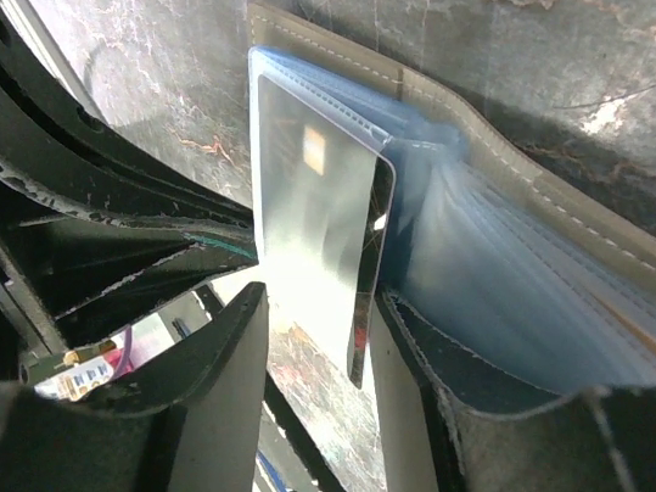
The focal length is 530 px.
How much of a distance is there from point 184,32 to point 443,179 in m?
0.149

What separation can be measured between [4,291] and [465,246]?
11.3 cm

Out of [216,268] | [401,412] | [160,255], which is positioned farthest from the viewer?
[216,268]

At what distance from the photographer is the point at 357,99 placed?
0.117 meters

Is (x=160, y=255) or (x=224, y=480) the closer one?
(x=224, y=480)

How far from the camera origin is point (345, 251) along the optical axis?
0.443 ft

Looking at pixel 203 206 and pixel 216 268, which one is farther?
pixel 216 268

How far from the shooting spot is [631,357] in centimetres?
9.4

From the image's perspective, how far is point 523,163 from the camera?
10.0 cm

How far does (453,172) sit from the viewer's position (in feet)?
0.357

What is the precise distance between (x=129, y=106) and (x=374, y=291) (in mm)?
246

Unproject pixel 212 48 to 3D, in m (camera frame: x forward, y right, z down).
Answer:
(0.194, -0.043, -0.074)

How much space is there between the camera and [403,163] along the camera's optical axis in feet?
0.363

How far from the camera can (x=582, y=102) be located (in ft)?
0.290

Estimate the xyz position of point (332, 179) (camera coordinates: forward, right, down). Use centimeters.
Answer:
(12.7, 0.1, -1.6)

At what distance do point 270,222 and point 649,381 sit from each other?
0.341 ft

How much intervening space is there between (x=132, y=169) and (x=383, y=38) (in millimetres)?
80

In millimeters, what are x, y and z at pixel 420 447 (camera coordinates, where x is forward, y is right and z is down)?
(78, 14, 30)

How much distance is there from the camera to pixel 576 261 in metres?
0.096

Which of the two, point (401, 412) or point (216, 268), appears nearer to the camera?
point (401, 412)

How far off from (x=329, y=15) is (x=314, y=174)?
42mm

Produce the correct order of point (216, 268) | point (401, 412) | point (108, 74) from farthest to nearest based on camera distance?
point (108, 74), point (216, 268), point (401, 412)

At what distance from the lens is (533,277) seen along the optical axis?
4.06 inches
